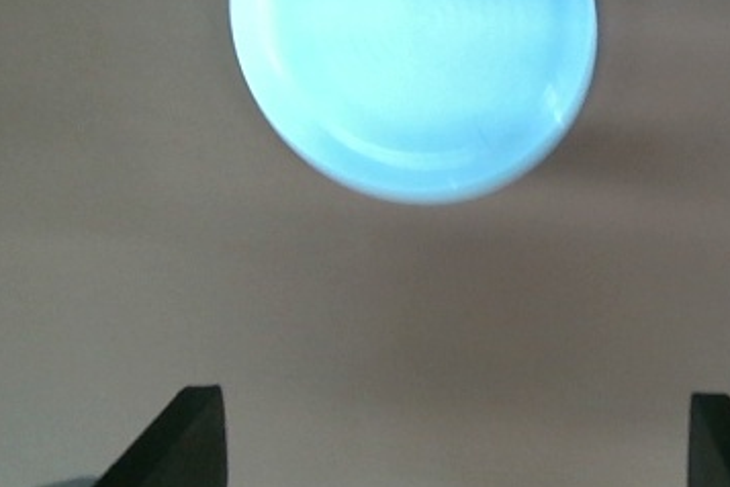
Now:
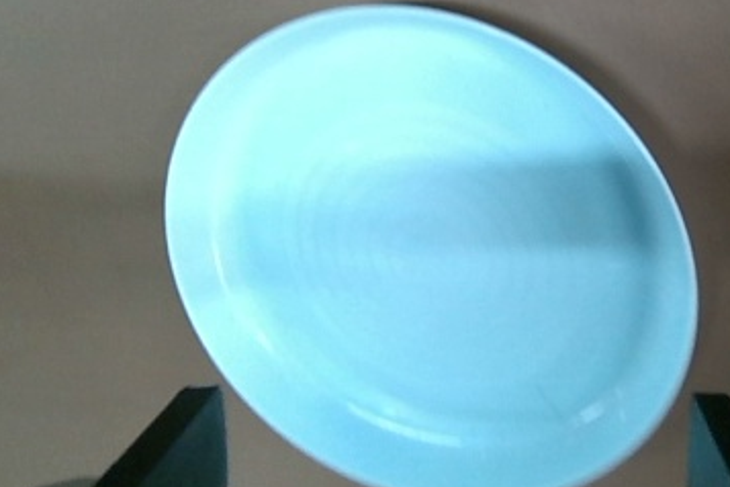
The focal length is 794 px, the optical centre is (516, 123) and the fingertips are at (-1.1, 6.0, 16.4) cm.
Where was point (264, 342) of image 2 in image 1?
[286, 79]
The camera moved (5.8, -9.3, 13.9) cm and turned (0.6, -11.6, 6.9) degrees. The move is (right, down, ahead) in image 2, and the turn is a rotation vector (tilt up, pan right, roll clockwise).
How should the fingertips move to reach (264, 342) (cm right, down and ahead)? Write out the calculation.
Same point in image 1: (286, 79)
Lens distortion: small
Without the rotation = (286, 79) rotated by (-0.6, 11.6, -6.9) degrees = (449, 106)
Parallax in y = 106 - 342 = -236 px
Pixels from centre = 106 - 123 = -17 px
Depth = (focal length × move down - pixels from centre × move ahead) / parallax = (794 × (-9.3) - (-17) × 13.9) / (-236) = (-7384.2 - (-236.3)) / (-236) = -7147.9 / (-236) = 30.3 cm
Right of the camera = (x - centre x) × depth / focal length = (264 - 516) × 30.3 / 794 = -9.6 cm
Down from the camera = (y - centre y) × depth / focal length = (342 - 123) × 30.3 / 794 = 8.4 cm
Offset = (right, down, depth) - fingertips = (-9.6, 8.4, 30.3) - (-1.1, 6.0, 16.4) = (-8.5, 2.4, 13.9) cm
Between the fingers? no
